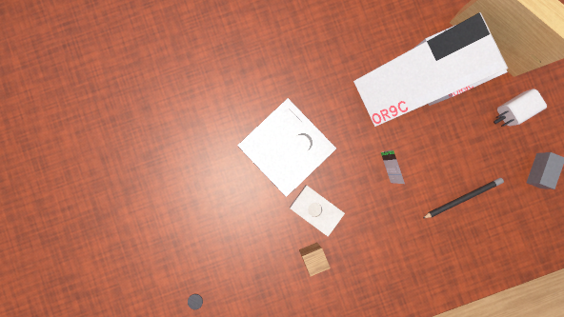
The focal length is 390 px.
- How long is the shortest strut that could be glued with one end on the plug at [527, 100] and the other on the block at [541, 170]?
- approximately 5 centimeters
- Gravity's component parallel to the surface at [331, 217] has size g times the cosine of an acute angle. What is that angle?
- approximately 90°
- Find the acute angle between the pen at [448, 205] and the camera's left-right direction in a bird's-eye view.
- approximately 26°
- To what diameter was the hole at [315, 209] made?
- approximately 2 centimeters
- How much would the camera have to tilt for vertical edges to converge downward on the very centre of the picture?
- approximately 4°
